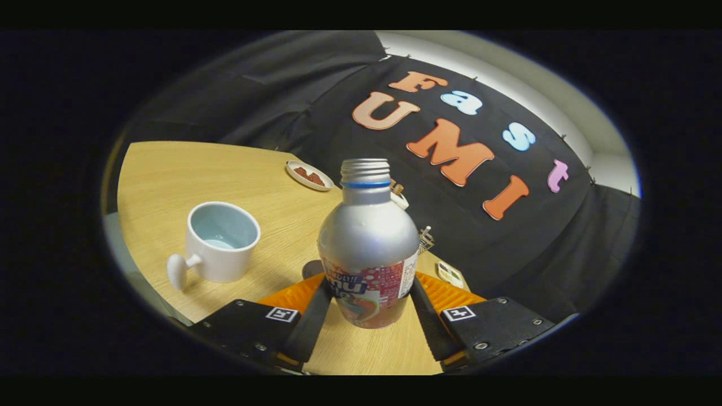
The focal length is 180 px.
how far apart the bottle located at (x=368, y=242) and the spot at (x=500, y=304)
Answer:
Straight line: 9.0 centimeters.
does the camera sit more than 13 centimeters from the spot at (x=373, y=162)
(Y/N)
Answer:
N
How far into the scene is the bottle located at (x=368, y=242), counting from the camera?
Answer:
I'd estimate 9.6 centimeters.
Estimate how far from the lens the spot at (x=221, y=185) is.
Answer:
30.3 centimeters from the camera.
What distance is there between the spot at (x=289, y=247) and the spot at (x=410, y=115)?
Answer:
They're about 95.7 centimeters apart.
Which lies at a shorter distance from the camera: the spot at (x=229, y=182) or the spot at (x=410, y=115)?
Answer:
Pretty sure it's the spot at (x=229, y=182).
Length of the straight line joining the spot at (x=229, y=182) and the spot at (x=373, y=162)?
Answer:
They're about 40.6 centimeters apart.
